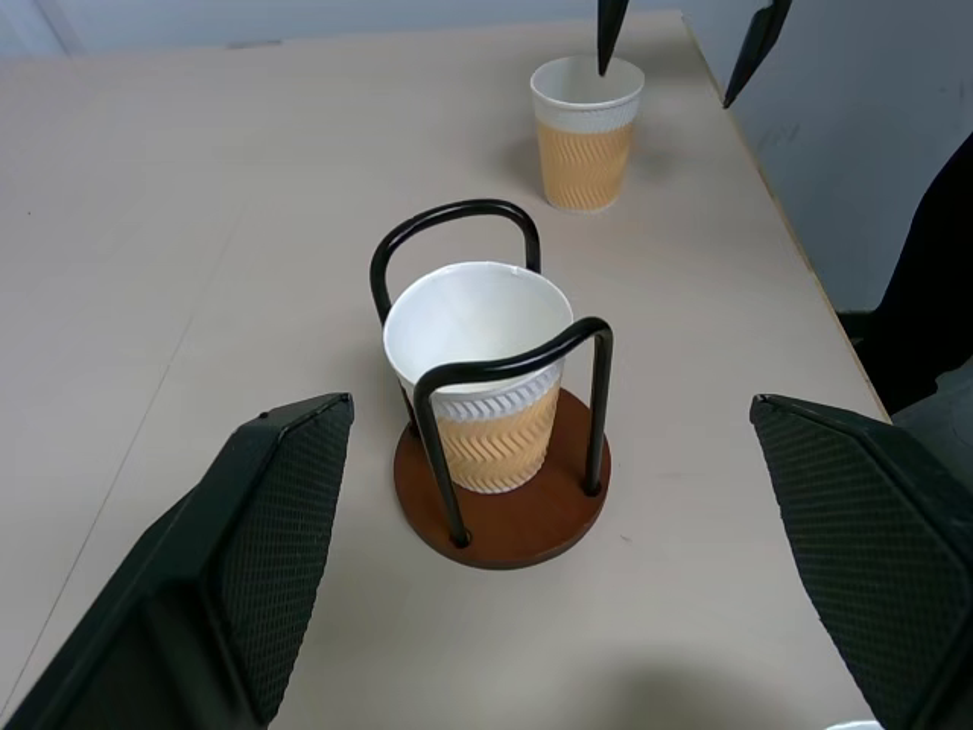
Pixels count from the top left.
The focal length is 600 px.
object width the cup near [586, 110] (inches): 2.3
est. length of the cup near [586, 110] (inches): 3.9
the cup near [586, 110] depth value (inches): 13.9
